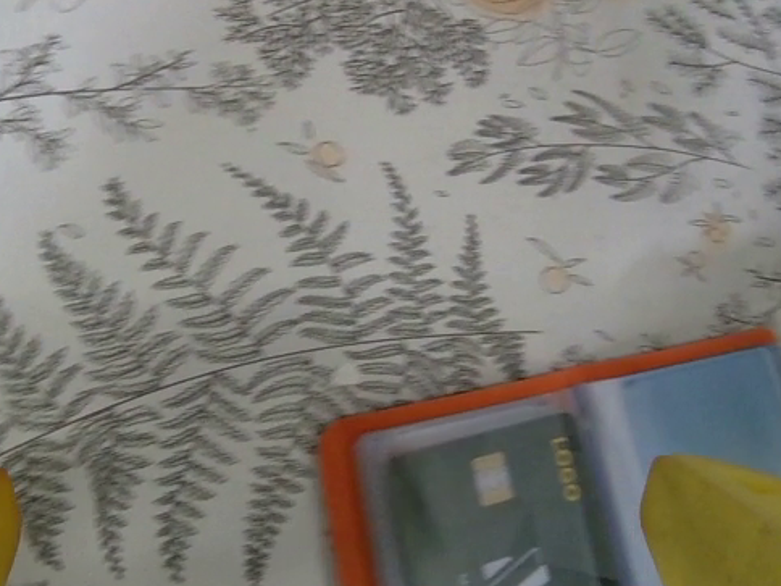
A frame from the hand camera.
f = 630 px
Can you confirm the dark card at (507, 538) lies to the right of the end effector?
yes
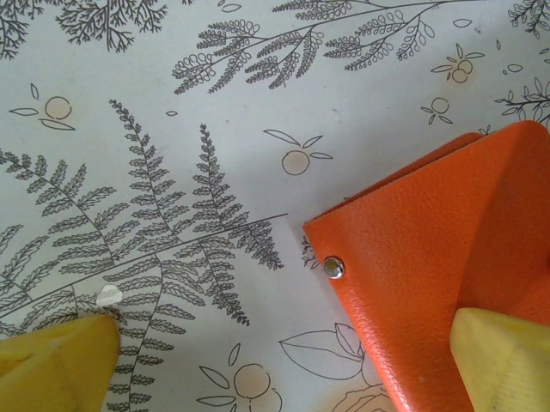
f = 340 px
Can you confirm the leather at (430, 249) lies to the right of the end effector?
yes
